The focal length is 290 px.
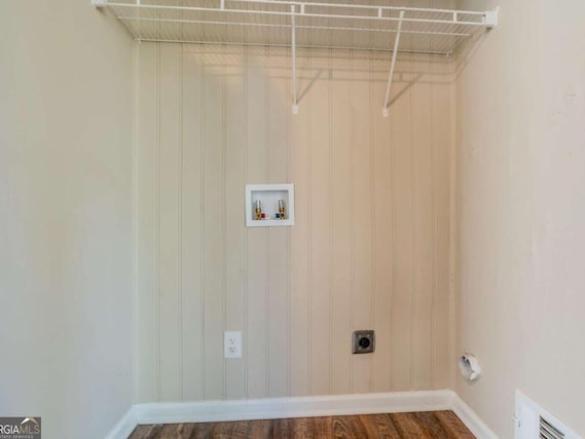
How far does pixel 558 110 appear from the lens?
0.82m

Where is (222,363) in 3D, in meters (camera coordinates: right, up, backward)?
(-0.33, -0.68, -1.39)

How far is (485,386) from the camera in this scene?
117cm

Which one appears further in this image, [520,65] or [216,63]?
[216,63]

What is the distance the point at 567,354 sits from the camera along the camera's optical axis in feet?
2.61

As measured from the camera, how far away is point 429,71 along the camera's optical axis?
1404 millimetres

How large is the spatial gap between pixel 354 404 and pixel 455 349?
563 mm

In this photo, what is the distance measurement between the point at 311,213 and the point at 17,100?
1.04 metres

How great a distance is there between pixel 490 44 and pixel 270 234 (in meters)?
1.21

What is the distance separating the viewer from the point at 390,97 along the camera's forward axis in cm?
140

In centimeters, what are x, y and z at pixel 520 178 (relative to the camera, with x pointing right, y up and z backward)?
(79, 14, -97)

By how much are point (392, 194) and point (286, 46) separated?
872 millimetres

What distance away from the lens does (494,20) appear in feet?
3.58

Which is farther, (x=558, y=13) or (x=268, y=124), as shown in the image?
(x=268, y=124)

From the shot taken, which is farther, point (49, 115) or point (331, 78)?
point (331, 78)

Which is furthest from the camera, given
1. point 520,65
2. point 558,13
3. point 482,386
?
point 482,386

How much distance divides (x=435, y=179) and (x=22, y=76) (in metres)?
1.55

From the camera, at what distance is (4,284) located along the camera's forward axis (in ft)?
2.41

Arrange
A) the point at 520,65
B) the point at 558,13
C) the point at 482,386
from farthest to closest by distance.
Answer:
1. the point at 482,386
2. the point at 520,65
3. the point at 558,13

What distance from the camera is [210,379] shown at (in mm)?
1385

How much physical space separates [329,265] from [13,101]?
1203 millimetres

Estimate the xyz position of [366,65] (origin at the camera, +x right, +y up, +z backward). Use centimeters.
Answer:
(36, 75, -140)

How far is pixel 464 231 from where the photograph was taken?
1315 mm
